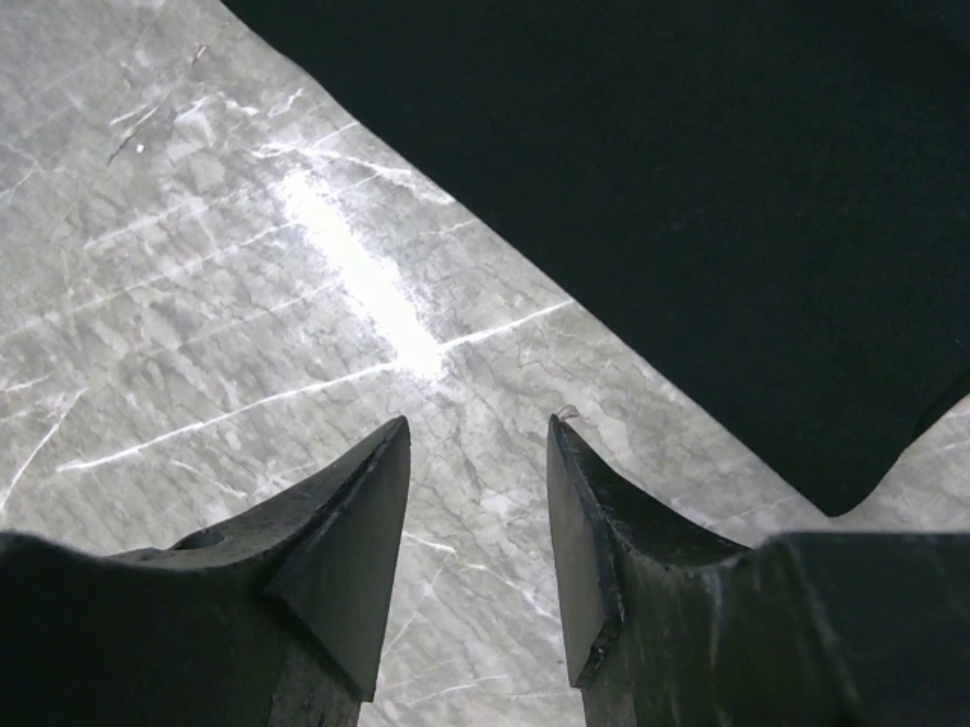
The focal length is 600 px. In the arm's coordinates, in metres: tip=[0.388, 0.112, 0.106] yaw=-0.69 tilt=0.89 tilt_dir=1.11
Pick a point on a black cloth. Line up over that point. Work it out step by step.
Black cloth: at (735, 173)
Spot straight below the gripper: (549, 402)
Error right in the image ≈ 0.069 m
Error up in the image ≈ 0.085 m
Image right, in the arm's axes = (cos(yaw), sin(yaw)) = (cos(-0.69), sin(-0.69)) = (0.771, -0.637)
Image up, in the arm's axes = (-sin(yaw), cos(yaw)) = (0.637, 0.771)
Move = error right · image right + error up · image up = 0.069 · (0.771, -0.637) + 0.085 · (0.637, 0.771) = (0.107, 0.022) m
New position = tip + move = (0.388, 0.112) + (0.107, 0.022) = (0.495, 0.134) m
Length of the move = √(0.107² + 0.022²) = 0.109 m
Lined up before the move (within 0.02 m)? 0.109 ≥ 0.02, so no
